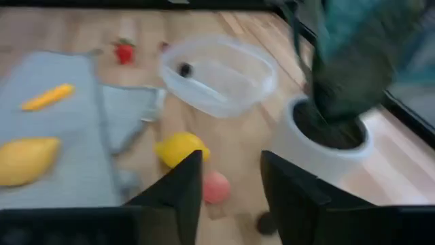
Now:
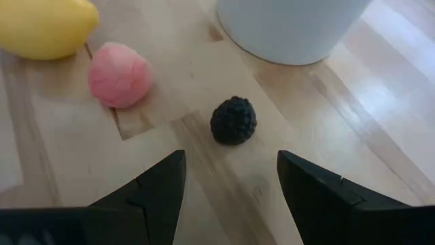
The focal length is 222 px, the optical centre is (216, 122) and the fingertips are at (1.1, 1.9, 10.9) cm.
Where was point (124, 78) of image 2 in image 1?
[219, 190]
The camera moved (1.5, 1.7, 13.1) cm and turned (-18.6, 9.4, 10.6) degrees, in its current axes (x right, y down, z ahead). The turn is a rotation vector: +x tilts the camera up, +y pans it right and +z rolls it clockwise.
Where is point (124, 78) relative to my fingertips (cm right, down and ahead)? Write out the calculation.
In image 1: (219, 190)
Lens distortion: small
Without the rotation = (219, 190) rotated by (18.6, -9.4, -10.6) degrees = (188, 118)
Disparity in x = 188 − 124 = 64 px
Pixels from centre = 188 − 216 = -28 px
Depth = (focal length × move right − pixels from centre × move ahead) ÷ disparity = (222 × 1.5 − (-28) × 13.1) ÷ 64 = (333 − (-366.8)) ÷ 64 = 699.8 ÷ 64 = 10.9 cm
Right of the camera = (x − centre x) × depth ÷ focal length = (124 − 216) × 10.9 ÷ 222 = -4.5 cm
Down from the camera = (y − centre y) × depth ÷ focal length = (78 − 122) × 10.9 ÷ 222 = -2.2 cm
From the fingertips = (right, down, depth) − fingertips = (-4.5, -2.2, 10.9) − (1.1, 1.9, 10.9) = (-5.6, -4.1, 0.0) cm
Is that point where the fingertips would close? no
